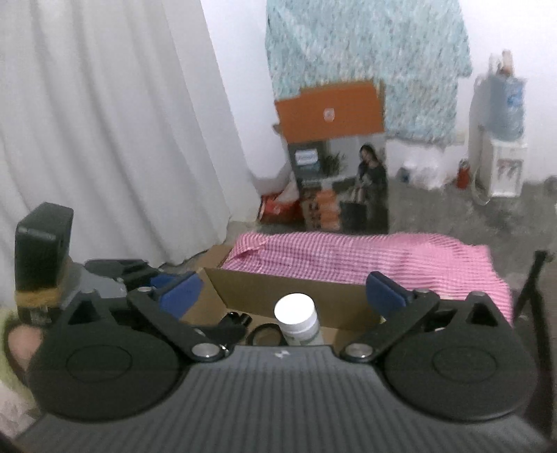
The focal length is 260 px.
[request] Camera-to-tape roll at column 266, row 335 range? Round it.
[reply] 16 inches
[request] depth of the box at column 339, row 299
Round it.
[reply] 14 inches
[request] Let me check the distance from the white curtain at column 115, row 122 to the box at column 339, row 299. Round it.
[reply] 46 inches
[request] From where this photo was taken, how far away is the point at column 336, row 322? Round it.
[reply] 15 inches
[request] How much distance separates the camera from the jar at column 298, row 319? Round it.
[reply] 12 inches
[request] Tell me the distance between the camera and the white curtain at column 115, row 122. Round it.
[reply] 38 inches
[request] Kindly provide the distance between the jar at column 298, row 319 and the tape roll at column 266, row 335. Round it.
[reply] 5 inches
